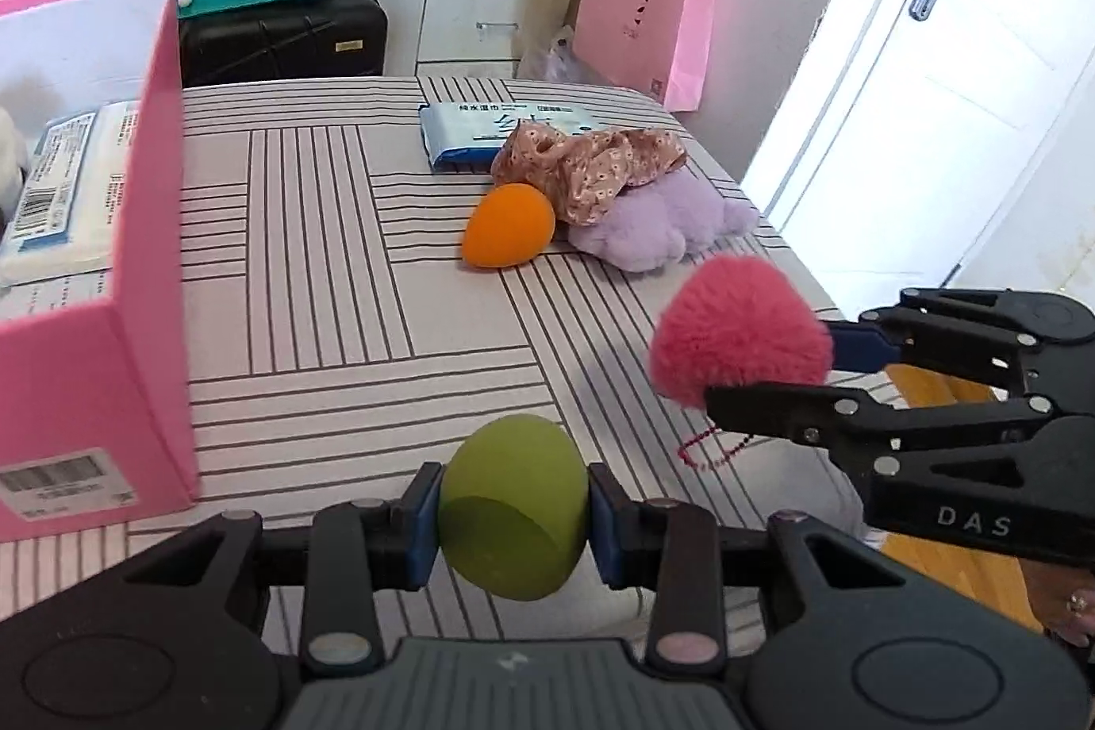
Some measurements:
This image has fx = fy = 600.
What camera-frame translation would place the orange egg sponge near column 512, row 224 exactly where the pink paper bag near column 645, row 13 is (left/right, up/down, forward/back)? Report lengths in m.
0.229 metres to the right, 0.503 metres up, 0.601 metres forward
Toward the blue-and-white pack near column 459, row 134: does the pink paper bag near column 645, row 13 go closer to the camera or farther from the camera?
Closer
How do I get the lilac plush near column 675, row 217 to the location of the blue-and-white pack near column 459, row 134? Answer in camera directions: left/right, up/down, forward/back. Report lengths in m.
0.123 metres to the left, 0.060 metres up, 0.039 metres forward
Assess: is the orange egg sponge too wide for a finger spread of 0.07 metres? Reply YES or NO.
NO
